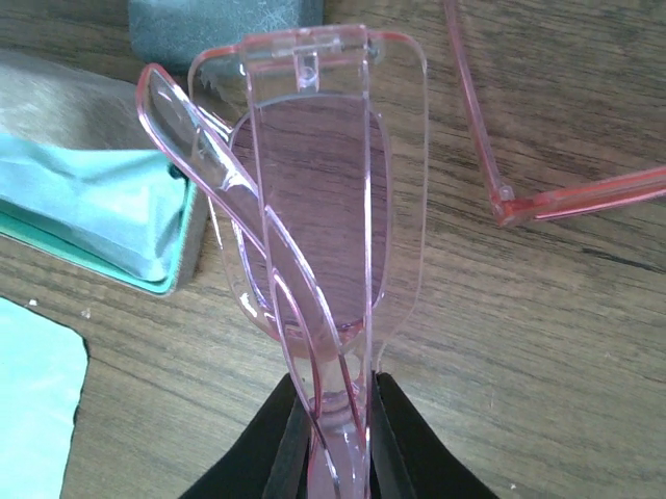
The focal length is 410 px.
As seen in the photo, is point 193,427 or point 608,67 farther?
point 193,427

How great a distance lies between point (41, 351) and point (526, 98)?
0.262m

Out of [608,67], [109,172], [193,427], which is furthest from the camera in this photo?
[193,427]

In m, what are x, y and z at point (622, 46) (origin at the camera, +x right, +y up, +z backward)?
(0.102, 0.071, -0.140)

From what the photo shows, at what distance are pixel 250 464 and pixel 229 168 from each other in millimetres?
51

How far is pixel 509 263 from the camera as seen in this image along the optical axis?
0.516 ft

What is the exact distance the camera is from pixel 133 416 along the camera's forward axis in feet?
0.681

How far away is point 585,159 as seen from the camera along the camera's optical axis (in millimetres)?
147

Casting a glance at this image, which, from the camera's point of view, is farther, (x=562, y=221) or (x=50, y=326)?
(x=50, y=326)

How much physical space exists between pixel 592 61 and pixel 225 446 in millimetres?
225

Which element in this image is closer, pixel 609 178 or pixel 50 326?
pixel 609 178

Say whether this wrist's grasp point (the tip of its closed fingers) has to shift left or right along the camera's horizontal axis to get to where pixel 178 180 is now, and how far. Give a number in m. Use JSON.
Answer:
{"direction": "left", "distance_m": 0.066}

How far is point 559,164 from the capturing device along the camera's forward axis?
0.149 m

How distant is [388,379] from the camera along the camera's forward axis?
8.6 centimetres

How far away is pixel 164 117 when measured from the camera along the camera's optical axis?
0.076 m

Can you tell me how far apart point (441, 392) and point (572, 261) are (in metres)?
0.073

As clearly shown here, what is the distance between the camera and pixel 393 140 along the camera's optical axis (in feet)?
0.512

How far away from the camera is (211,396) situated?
19.5 centimetres

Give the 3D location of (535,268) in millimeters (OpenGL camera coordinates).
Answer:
(79, -7, -155)

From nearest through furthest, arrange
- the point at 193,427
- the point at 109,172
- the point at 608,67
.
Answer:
the point at 608,67 < the point at 109,172 < the point at 193,427

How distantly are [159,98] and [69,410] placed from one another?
0.692 ft

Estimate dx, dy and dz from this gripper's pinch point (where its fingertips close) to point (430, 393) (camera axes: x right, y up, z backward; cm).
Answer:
(4.0, -2.6, -7.6)

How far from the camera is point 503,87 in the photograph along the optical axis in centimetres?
15.0

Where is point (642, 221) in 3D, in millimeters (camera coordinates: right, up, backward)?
(113, 10, -145)

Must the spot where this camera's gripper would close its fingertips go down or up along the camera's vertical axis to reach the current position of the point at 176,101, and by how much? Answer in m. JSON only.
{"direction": "up", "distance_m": 0.063}

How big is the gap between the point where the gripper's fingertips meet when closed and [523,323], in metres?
0.098
